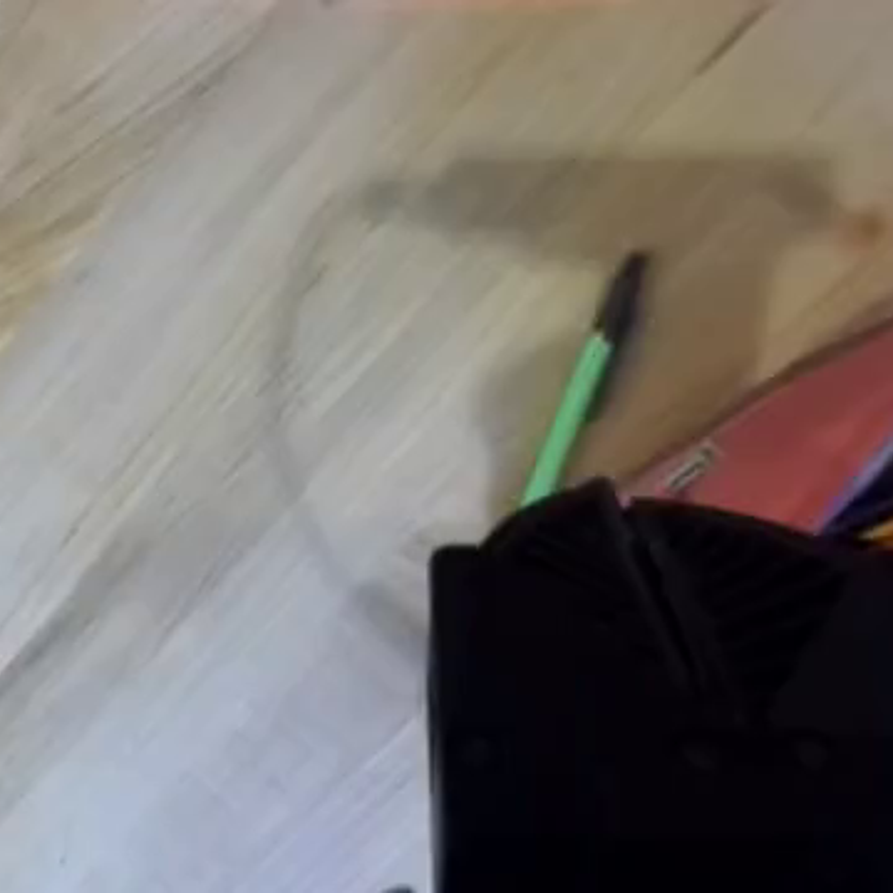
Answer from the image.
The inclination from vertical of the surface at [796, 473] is 31 degrees.
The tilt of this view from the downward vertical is 10 degrees.
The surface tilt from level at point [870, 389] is 77 degrees.
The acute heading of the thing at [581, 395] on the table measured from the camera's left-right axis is 68 degrees.
